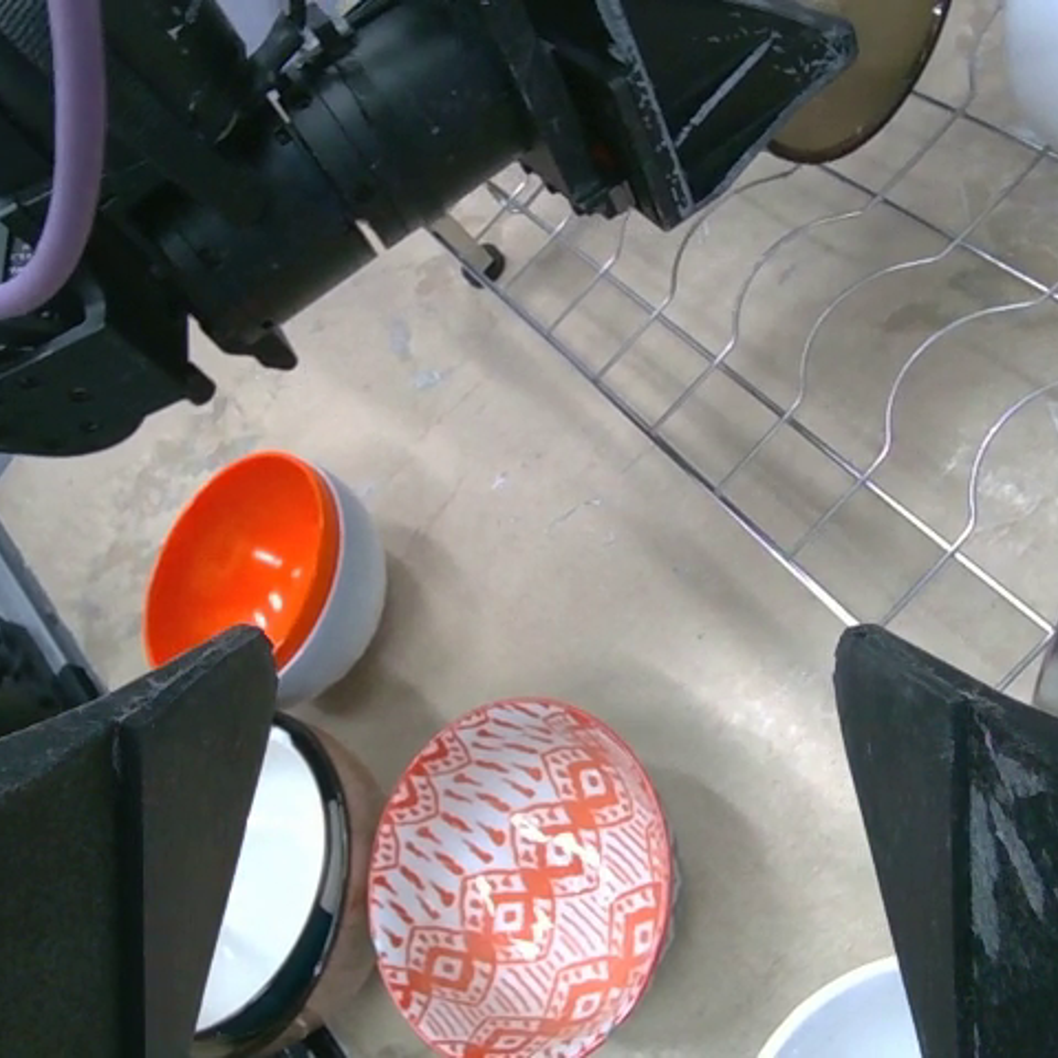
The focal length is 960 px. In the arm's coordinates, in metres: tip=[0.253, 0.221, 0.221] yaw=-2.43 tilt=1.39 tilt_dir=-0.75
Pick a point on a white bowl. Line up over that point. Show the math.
White bowl: at (342, 633)
Where the gripper would land: (890, 838)
Error right in the image ≈ -0.197 m
Error up in the image ≈ 0.093 m
Image right, in the arm's axes = (cos(yaw), sin(yaw)) = (cos(-2.43), sin(-2.43)) = (-0.757, -0.653)
Image up, in the arm's axes = (-sin(yaw), cos(yaw)) = (0.653, -0.757)
Move = error right × image right + error up × image up = -0.197 × (-0.757, -0.653) + 0.093 × (0.653, -0.757) = (0.210, 0.058) m
New position = tip + move = (0.253, 0.221) + (0.210, 0.058) = (0.463, 0.279) m
Length of the move = √(0.210² + 0.058²) = 0.218 m
Lined up before the move (within 0.02 m)? 0.218 ≥ 0.02, so no
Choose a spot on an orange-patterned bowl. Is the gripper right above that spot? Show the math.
Orange-patterned bowl: at (523, 865)
Where the gripper would land: (890, 838)
Error right in the image ≈ -0.131 m
Error up in the image ≈ 0.001 m
Image right, in the arm's axes = (cos(yaw), sin(yaw)) = (cos(-2.43), sin(-2.43)) = (-0.757, -0.653)
Image up, in the arm's axes = (-sin(yaw), cos(yaw)) = (0.653, -0.757)
Move = error right × image right + error up × image up = -0.131 × (-0.757, -0.653) + 0.001 × (0.653, -0.757) = (0.100, 0.085) m
New position = tip + move = (0.253, 0.221) + (0.100, 0.085) = (0.353, 0.306) m
Length of the move = √(0.100² + 0.085²) = 0.131 m
Lined up (within 0.02 m)? 0.131 ≥ 0.02, so no
